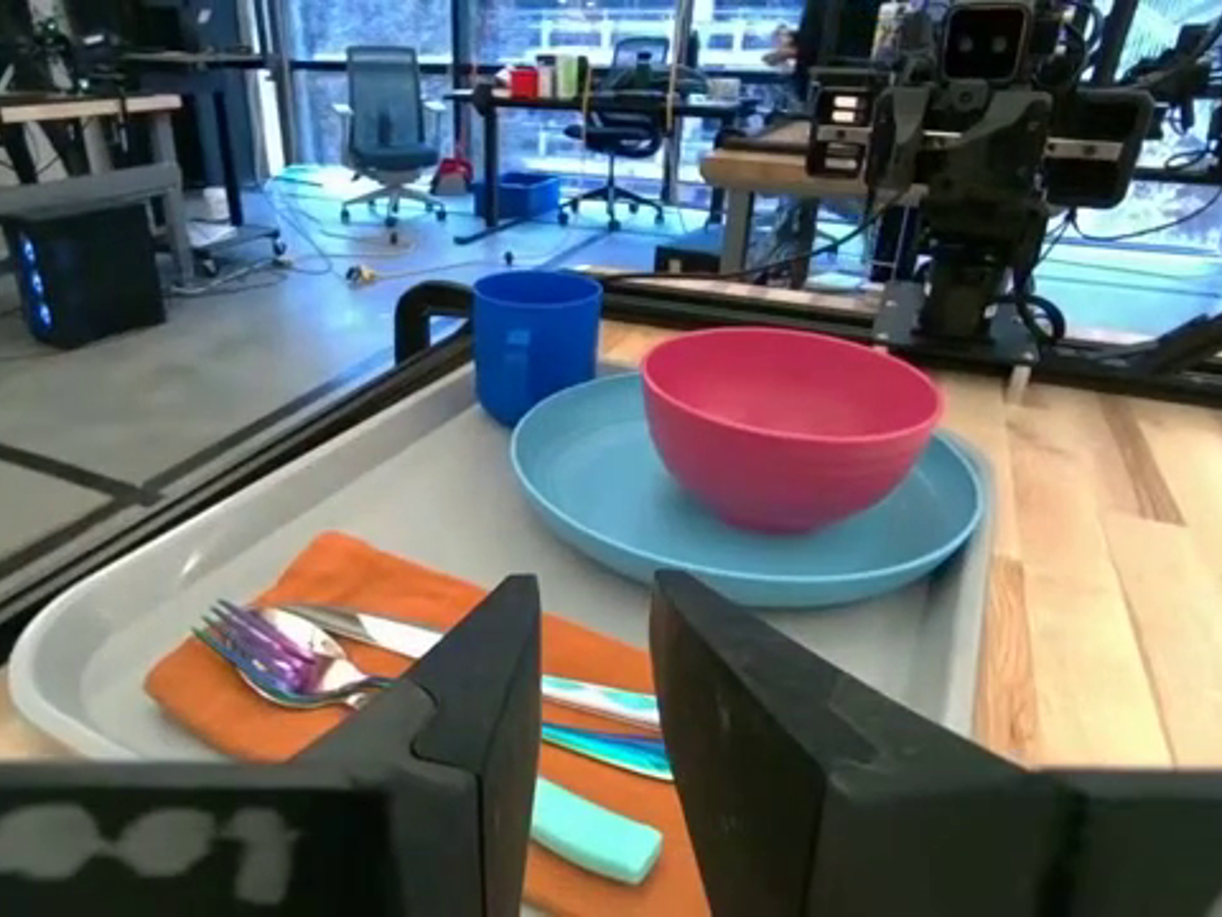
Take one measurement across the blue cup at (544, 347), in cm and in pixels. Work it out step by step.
Physical size ≈ 8.0 cm
Opposite edges: (474, 347), (596, 347)
Size in the image = 596 - 474 = 122 px
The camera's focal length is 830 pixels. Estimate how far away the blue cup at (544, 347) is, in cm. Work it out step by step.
Distance = focal length · physical size / size in the image = 830 · 8.0 / 122 = 54.4 cm
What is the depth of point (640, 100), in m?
4.17
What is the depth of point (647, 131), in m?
4.32
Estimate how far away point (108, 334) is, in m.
3.61
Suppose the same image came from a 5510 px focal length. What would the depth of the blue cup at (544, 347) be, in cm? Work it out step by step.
Distance = focal length · physical size / size in the image = 5510 · 8.0 / 122 = 361.3 cm
